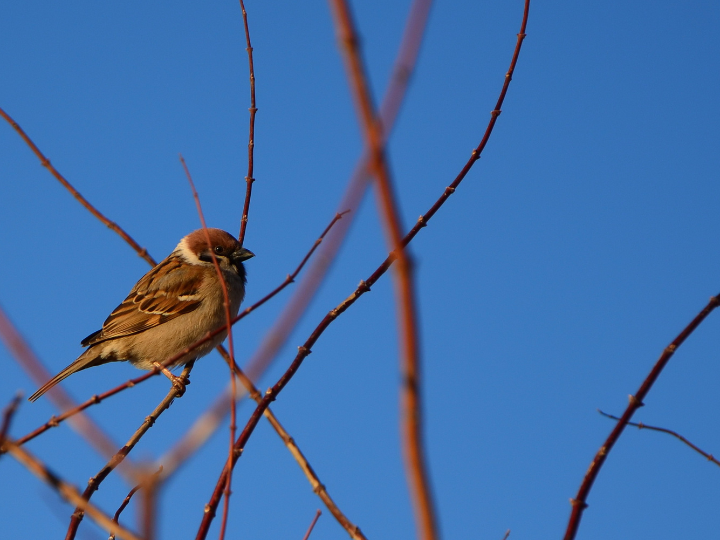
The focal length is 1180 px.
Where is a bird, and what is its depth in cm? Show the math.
Pixel: (169, 307)
Edge pixels: (31, 401), (245, 248)
Span in the image = √((245 − 31)² + (401 − 248)²) = 263 px
Actual span ≈ 12.8 cm
Depth = focal length × actual span ÷ span in the image = 1180 × 12.8 ÷ 263 = 57.4 cm
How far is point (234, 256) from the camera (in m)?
0.58
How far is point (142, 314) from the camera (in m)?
0.58
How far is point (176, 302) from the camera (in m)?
0.58
